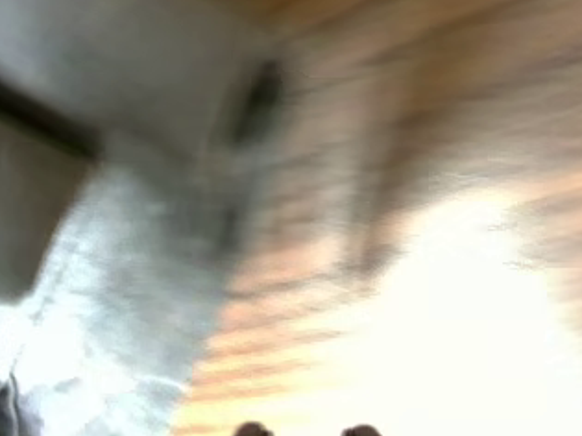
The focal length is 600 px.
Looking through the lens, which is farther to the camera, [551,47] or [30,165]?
[30,165]

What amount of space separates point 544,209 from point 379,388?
0.175ft

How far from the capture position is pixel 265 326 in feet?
0.405

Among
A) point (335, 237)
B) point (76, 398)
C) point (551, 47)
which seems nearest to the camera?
point (551, 47)

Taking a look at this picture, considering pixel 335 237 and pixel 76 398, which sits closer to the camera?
pixel 335 237

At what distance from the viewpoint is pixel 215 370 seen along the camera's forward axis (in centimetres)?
13.5

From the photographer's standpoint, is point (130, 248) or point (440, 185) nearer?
point (440, 185)

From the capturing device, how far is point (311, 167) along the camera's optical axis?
101 mm

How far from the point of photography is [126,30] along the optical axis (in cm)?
9.9

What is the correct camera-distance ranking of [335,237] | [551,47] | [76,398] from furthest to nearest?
[76,398], [335,237], [551,47]

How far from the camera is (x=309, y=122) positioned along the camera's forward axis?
9.7cm

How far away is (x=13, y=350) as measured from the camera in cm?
14.7

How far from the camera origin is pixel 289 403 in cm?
13.5

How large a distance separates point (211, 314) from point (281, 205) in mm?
34

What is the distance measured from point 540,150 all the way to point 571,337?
1.65 inches

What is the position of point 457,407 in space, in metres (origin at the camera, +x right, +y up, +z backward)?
(0.036, -0.041, -0.129)

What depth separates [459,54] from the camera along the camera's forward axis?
3.45 inches

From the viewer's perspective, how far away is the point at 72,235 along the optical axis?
12.5 cm

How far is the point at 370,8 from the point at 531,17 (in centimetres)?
2.2

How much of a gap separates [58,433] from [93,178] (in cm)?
8.2

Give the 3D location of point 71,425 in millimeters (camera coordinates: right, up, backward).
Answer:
(-58, -55, -158)

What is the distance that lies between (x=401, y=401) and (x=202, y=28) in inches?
3.42

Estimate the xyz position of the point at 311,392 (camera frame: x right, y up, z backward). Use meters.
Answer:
(0.005, -0.039, -0.132)
